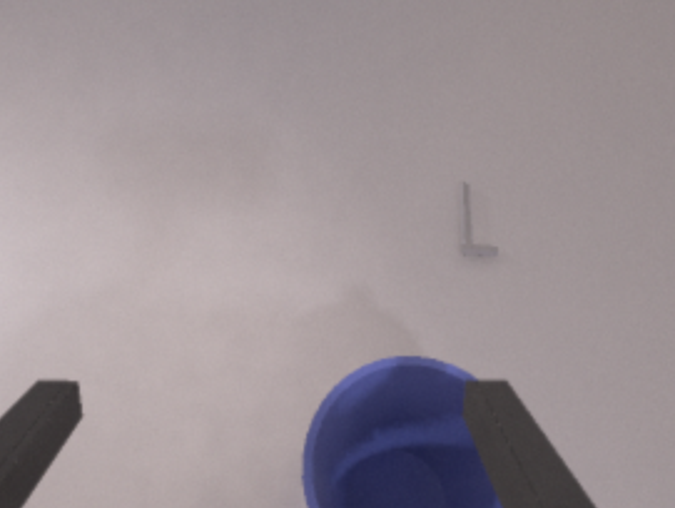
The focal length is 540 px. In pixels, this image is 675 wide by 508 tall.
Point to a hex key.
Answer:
(469,227)

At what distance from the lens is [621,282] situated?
286mm

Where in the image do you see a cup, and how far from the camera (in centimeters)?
[404,484], 23.3 centimeters

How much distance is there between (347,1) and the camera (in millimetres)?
416

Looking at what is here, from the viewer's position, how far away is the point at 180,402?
0.834 ft

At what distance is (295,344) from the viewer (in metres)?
0.269

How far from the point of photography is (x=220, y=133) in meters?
0.344

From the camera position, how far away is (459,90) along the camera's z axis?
1.188 ft

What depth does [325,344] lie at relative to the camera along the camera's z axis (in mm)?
269
